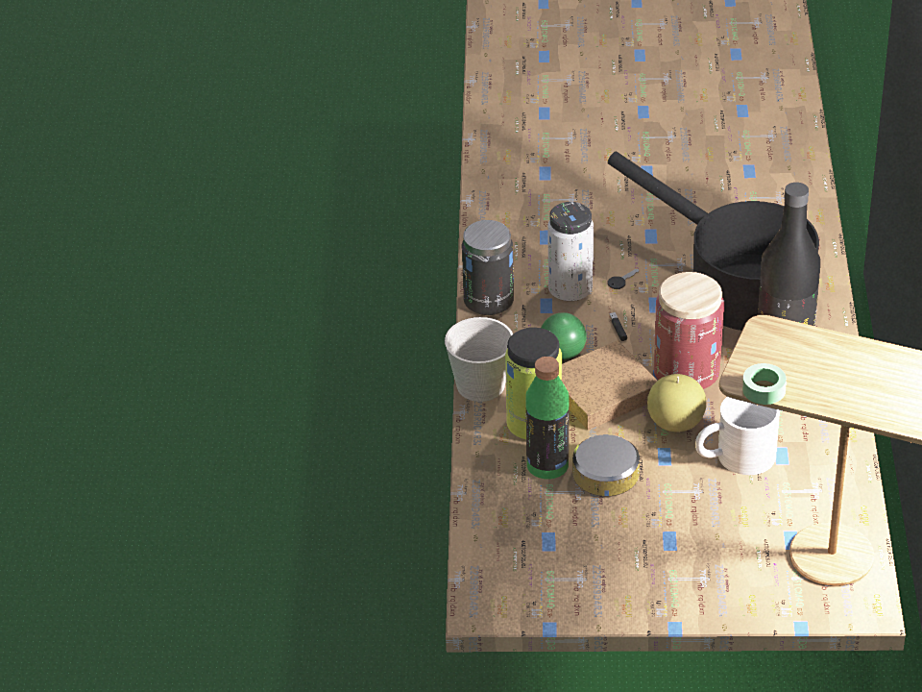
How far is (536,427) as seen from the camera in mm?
3041

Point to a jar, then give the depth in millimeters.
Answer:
[570,251], 3289 millimeters

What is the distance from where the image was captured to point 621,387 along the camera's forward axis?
3181 millimetres

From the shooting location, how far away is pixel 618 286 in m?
3.372

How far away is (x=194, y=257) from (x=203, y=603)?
927 millimetres

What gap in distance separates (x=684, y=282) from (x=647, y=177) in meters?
0.267

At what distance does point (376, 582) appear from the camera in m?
4.112

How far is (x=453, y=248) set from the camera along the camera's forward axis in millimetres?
4779

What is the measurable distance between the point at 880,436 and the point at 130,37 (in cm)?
198.8

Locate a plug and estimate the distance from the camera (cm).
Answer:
[618,327], 329.7 cm

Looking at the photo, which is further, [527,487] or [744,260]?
[744,260]

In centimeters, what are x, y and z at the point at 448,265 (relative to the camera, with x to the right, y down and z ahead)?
(-2.5, -15.7, 473.9)

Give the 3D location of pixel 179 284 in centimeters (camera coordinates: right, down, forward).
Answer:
(-54.9, -11.9, 471.8)

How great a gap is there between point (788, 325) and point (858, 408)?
0.160m

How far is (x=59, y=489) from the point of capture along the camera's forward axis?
4303 millimetres

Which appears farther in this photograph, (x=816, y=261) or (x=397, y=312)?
(x=397, y=312)

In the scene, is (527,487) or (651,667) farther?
(651,667)

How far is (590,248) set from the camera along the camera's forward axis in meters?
3.305

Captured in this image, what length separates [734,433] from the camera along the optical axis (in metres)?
3.053
